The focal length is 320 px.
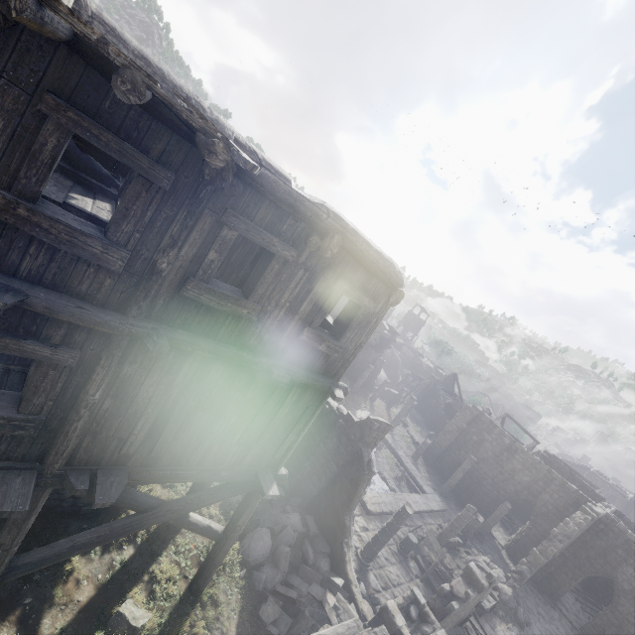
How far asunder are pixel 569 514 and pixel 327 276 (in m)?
27.8

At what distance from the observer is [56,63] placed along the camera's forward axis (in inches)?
124

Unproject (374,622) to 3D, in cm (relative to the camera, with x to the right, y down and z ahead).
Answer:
(176, 944, 982)

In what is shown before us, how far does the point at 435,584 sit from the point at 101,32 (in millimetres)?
21266

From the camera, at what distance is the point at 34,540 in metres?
7.21

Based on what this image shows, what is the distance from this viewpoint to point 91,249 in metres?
3.88

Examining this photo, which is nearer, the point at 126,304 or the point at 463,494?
the point at 126,304

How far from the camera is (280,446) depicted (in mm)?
7590

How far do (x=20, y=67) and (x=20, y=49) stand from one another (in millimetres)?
154

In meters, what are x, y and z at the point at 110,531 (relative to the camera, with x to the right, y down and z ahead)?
(-4.04, 4.18, 6.20)

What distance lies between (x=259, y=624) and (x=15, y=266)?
1090 centimetres

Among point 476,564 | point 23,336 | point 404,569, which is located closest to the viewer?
point 23,336

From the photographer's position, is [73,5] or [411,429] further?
[411,429]

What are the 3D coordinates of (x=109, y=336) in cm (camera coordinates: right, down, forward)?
(-296, 28, 452)

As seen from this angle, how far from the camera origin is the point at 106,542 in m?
6.16

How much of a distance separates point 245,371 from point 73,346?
104 inches

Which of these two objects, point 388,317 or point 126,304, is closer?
point 126,304

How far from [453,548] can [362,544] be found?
8.04 meters

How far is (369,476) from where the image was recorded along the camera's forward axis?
1265 centimetres

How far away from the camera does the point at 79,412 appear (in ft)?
15.5

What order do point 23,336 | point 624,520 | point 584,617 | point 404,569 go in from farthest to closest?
1. point 624,520
2. point 584,617
3. point 404,569
4. point 23,336

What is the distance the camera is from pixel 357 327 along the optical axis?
695cm

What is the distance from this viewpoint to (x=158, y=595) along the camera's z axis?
7.95 metres
